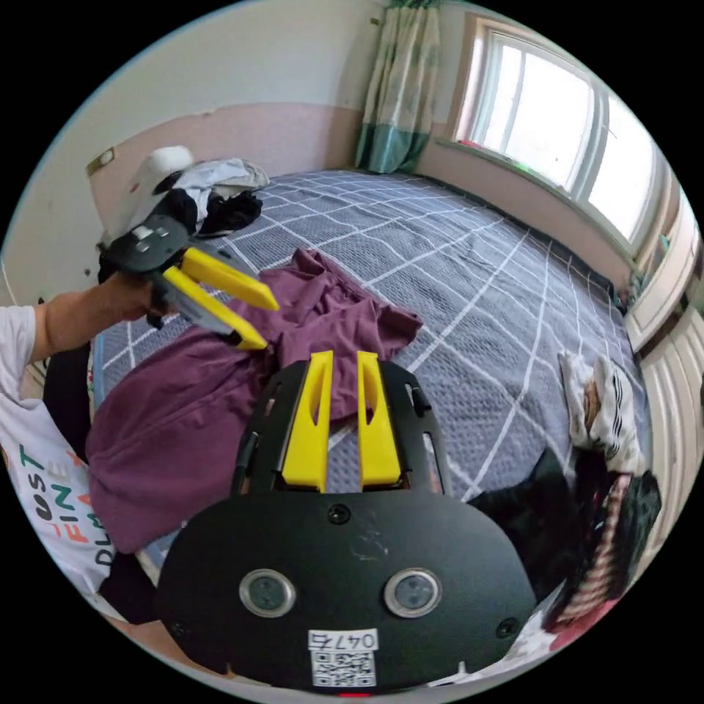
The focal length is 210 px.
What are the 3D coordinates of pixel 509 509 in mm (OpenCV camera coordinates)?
(206, 204, 178)

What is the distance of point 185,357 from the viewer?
0.279m

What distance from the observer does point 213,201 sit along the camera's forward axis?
0.503m

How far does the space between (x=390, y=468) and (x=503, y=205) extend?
1.904 metres

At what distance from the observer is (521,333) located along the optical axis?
16.36 inches

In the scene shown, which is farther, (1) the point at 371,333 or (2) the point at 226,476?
(1) the point at 371,333

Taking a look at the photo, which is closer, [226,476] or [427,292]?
[226,476]

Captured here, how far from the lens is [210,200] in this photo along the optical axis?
19.37 inches

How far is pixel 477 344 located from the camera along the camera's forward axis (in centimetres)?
38.0

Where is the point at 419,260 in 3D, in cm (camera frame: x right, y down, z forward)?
(18.5, -26.9, 53.4)

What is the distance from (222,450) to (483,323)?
21.57 inches

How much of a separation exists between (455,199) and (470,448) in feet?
5.240

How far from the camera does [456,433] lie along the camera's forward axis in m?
0.280

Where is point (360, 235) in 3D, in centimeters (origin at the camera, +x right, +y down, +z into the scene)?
(1.9, -36.9, 57.0)

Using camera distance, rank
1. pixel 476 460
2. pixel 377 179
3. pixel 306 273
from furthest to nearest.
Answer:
pixel 377 179
pixel 306 273
pixel 476 460

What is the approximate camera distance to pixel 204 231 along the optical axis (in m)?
0.505

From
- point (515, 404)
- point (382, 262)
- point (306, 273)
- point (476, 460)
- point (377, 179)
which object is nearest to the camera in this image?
point (476, 460)

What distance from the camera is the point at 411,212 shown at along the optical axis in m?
0.755

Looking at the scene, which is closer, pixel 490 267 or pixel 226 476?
pixel 226 476

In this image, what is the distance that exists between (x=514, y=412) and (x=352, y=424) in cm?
29.7

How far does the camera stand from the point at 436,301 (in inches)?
17.67

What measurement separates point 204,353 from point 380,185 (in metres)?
1.364

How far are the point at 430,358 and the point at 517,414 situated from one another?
20.0cm
